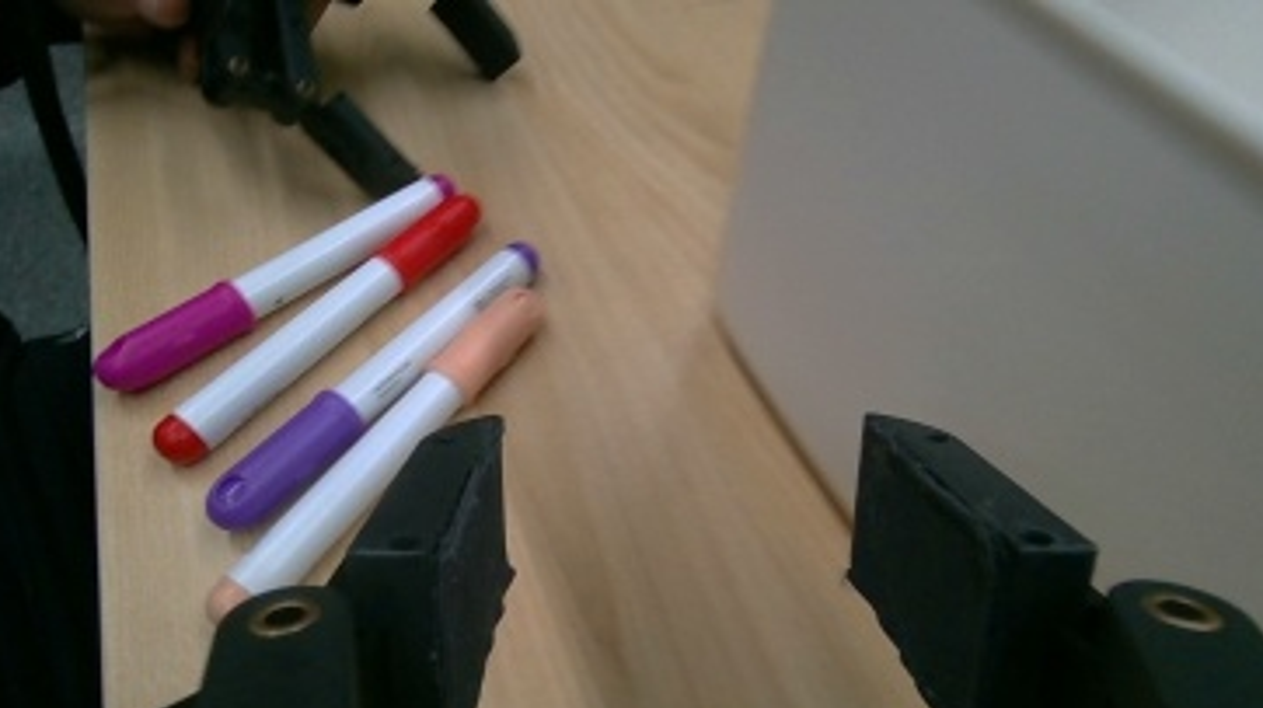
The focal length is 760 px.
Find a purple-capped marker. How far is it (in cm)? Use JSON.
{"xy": [291, 458], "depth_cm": 20.9}
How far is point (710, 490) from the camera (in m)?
0.231
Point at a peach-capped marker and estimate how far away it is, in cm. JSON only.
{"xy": [287, 552], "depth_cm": 19.5}
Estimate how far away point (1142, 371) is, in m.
0.118
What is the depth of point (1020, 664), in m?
0.071
